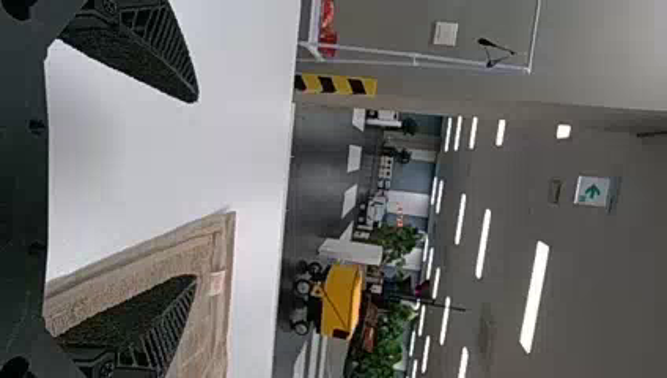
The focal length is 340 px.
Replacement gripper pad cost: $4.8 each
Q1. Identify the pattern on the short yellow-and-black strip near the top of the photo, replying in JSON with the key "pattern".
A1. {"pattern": "diagonal stripes"}

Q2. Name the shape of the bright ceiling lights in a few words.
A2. long, thin rectangles

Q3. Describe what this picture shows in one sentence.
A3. A sideways view from a robot gripper shows a brown cloth on a white surface, with a yellow wheeled machine, plants and ceiling lights in a large indoor space behind it.

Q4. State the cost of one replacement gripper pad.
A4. $4.8

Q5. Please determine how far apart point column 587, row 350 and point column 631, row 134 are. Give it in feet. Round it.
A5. Looks like 6 feet.

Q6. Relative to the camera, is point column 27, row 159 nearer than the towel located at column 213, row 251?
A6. yes

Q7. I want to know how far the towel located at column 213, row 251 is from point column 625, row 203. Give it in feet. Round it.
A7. About 10 feet.

